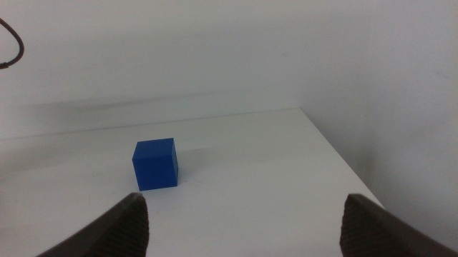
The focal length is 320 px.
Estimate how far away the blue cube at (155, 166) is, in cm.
46.7
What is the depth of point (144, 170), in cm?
43.4
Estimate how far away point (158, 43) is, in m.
0.598
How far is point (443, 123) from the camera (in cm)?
45.8
